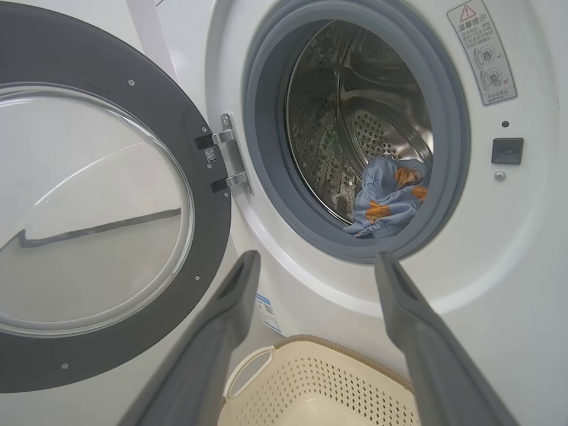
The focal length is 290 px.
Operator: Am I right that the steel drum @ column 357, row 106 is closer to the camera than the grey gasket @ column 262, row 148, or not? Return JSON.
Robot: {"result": false}
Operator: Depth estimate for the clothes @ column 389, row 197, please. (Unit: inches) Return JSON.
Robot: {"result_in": 16.4}
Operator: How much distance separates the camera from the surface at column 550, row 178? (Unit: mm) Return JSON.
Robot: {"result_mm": 207}
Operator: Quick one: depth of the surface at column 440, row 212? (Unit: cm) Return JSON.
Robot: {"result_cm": 29.7}
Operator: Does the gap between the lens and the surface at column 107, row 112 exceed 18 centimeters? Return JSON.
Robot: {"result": true}
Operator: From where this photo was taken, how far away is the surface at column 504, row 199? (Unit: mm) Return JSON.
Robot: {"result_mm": 249}
